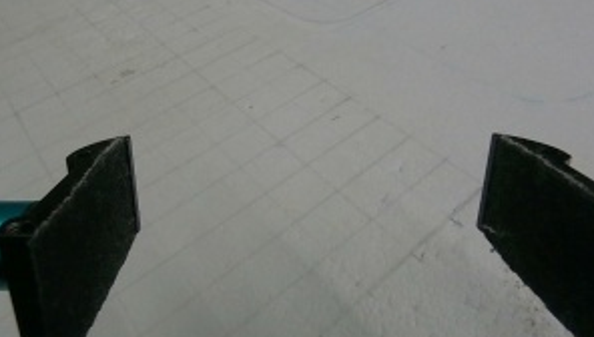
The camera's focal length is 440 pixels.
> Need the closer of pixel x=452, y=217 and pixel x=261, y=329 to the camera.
Pixel x=261, y=329.
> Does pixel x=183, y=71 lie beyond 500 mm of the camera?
No.
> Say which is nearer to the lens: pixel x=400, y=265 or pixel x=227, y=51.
Pixel x=400, y=265.
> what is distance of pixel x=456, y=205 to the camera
184 mm.
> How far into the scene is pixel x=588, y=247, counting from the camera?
76 mm.
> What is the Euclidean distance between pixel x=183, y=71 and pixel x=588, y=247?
218 mm.
